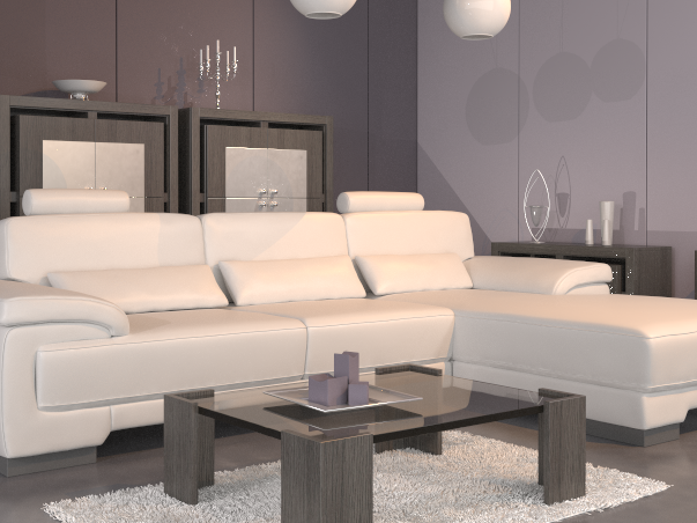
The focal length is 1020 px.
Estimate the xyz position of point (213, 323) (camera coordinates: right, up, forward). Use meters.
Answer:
(-0.45, -0.21, 3.41)

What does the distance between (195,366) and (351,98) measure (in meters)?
4.29

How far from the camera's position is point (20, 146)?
5.35m

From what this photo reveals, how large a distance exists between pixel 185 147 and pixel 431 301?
243 cm

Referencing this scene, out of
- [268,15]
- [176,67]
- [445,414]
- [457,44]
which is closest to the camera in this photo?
[445,414]

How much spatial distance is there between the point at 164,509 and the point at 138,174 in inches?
135

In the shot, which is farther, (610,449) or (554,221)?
(554,221)

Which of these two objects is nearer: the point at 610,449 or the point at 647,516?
the point at 647,516

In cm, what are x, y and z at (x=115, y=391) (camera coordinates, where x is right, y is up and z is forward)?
(-72, -40, 314)

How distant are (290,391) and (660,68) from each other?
411 centimetres

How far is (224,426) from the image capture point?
370cm

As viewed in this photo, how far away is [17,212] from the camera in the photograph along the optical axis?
539 centimetres

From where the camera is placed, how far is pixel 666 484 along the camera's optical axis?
118 inches

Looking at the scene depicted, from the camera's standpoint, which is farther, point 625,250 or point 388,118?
point 388,118

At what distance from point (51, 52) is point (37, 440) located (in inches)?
135

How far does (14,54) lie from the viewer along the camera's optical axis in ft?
18.8

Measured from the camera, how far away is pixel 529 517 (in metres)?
2.64

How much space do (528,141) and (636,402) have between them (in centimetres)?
367

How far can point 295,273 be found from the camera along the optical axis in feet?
13.8

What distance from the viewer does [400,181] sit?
762 cm

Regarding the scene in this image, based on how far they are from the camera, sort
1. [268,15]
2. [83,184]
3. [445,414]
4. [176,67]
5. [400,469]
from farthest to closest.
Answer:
[268,15] > [176,67] > [83,184] > [400,469] > [445,414]

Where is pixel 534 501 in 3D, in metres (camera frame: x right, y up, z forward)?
(0.49, -0.63, 2.77)

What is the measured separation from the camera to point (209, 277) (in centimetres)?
397
